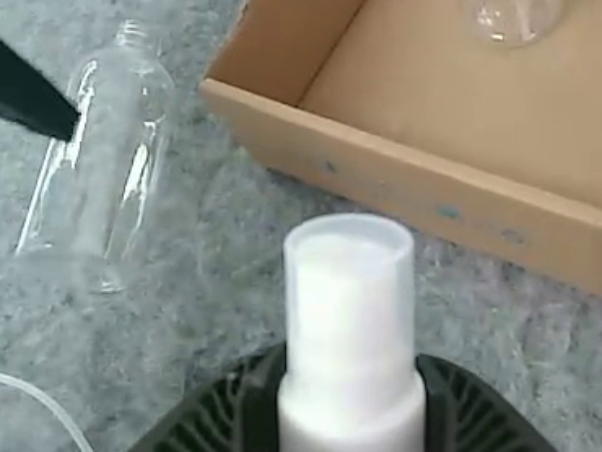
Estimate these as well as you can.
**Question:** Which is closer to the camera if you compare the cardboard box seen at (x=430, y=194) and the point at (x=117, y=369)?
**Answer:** cardboard box seen at (x=430, y=194)

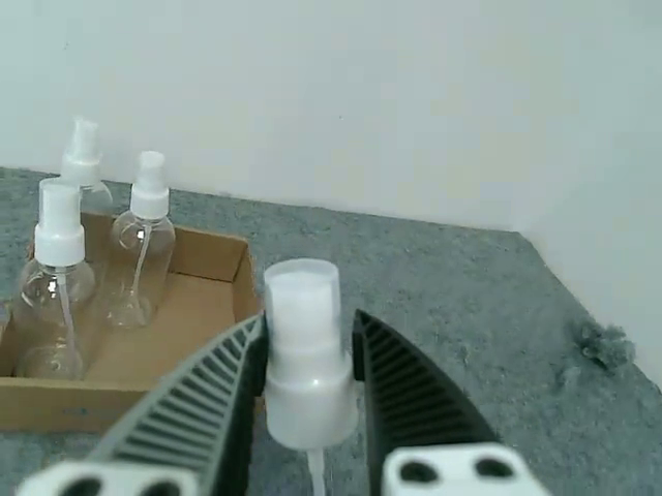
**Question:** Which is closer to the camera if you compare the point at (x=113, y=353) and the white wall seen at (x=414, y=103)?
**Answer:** point at (x=113, y=353)

